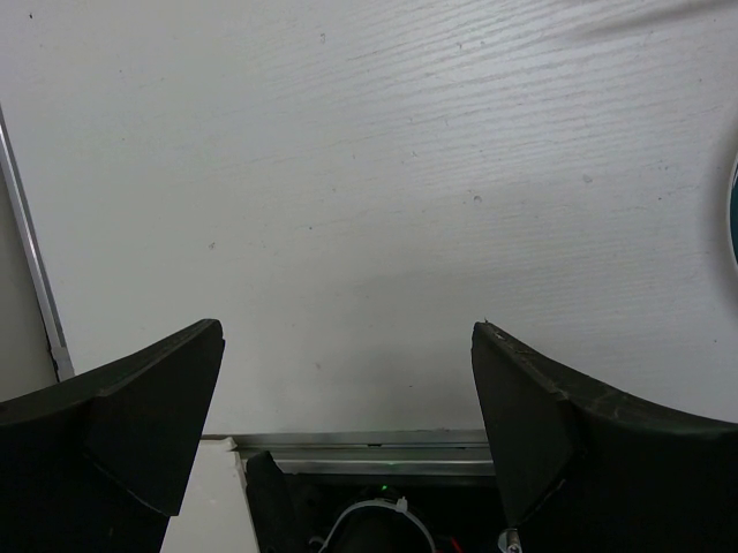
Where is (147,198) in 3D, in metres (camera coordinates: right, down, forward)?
(-0.145, -0.056, 0.307)

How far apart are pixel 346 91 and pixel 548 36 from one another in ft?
0.348

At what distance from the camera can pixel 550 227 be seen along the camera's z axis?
0.768ft

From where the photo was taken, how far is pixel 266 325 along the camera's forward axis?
0.296m

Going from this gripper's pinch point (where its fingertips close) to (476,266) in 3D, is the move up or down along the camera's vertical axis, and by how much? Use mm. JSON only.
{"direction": "up", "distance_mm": 25}

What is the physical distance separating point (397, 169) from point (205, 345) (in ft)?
0.519

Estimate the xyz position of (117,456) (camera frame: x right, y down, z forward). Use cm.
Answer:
(-4.7, 3.4, 8.6)

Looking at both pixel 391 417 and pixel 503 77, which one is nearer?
pixel 503 77

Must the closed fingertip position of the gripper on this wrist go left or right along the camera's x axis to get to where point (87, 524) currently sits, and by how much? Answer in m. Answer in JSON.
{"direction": "left", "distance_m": 0.043}

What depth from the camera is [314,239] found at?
275 mm

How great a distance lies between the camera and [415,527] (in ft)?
0.868

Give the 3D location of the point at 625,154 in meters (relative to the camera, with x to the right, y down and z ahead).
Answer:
(0.129, -0.061, 0.218)

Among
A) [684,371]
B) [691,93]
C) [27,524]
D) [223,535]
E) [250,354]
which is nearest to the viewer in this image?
[27,524]

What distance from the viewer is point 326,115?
25.9 cm

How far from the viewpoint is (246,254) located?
0.956ft

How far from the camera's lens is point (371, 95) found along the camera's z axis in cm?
24.9

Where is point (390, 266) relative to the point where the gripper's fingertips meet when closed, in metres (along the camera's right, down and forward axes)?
(0.023, -0.025, 0.115)

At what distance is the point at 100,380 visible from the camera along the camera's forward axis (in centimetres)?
9.1

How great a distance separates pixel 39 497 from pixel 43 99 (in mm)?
349

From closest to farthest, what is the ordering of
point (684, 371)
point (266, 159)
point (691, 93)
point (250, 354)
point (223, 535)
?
point (691, 93)
point (684, 371)
point (266, 159)
point (250, 354)
point (223, 535)

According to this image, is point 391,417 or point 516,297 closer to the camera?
point 516,297

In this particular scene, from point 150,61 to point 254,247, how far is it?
0.136 m

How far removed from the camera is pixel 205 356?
13.4 centimetres

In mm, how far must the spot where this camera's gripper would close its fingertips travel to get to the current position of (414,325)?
123

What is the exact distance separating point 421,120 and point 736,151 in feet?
0.481

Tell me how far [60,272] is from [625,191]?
15.10 inches
